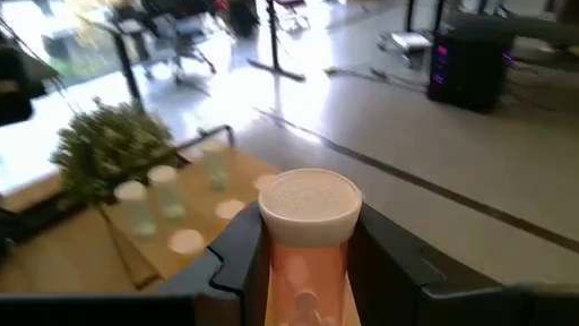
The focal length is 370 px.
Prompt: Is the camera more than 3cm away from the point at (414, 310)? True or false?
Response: True

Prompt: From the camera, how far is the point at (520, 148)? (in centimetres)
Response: 223.2

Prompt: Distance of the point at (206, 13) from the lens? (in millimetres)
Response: 2380

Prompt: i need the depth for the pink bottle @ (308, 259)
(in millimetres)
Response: 90

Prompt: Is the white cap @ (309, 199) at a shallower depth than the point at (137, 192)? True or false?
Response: True

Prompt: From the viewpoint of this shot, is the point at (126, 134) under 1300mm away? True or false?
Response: True

